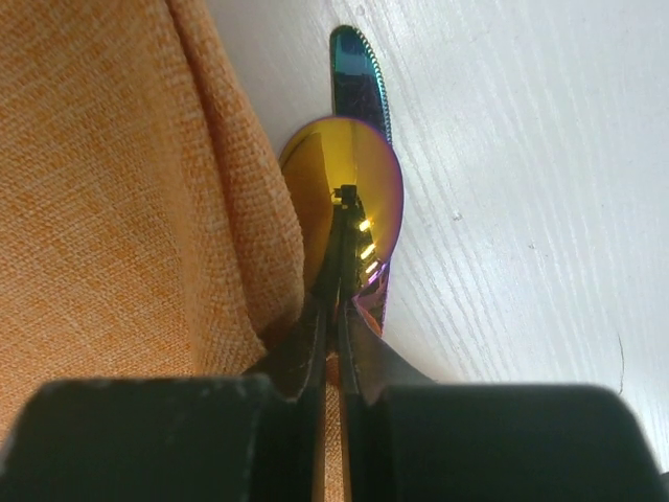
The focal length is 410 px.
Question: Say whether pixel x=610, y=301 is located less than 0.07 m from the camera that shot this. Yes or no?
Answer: no

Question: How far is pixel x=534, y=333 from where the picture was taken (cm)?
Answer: ~17.6 cm

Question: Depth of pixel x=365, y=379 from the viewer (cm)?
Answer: ~7.5 cm

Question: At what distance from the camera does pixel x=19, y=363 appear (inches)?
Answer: ~5.6 in

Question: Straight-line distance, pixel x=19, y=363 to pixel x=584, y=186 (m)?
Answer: ~0.208 m

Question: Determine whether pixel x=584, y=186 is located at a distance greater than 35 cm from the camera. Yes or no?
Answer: no

